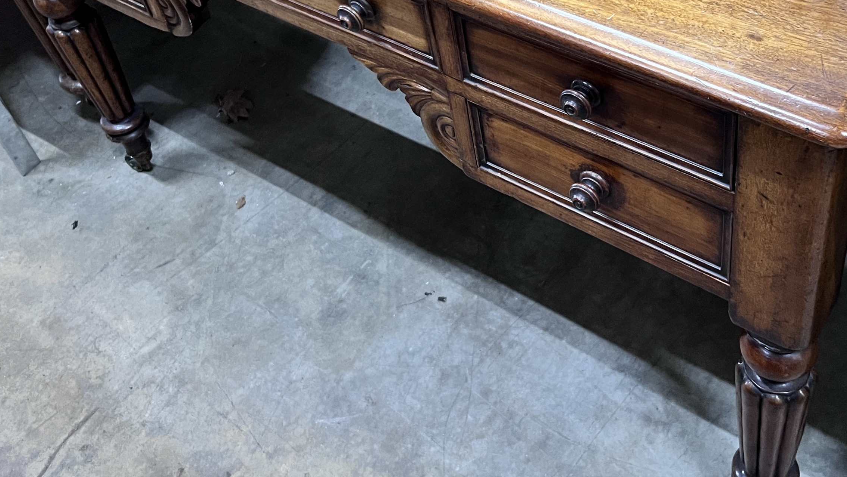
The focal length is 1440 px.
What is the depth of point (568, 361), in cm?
221.1
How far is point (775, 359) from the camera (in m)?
1.735
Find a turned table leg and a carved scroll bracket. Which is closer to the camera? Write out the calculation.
Turned table leg: at (94, 68), depth ≈ 240.0 cm
Carved scroll bracket: at (422, 107), depth ≈ 184.6 cm
Depths: 184.6 < 240.0
Closer: carved scroll bracket
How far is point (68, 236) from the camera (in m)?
2.504
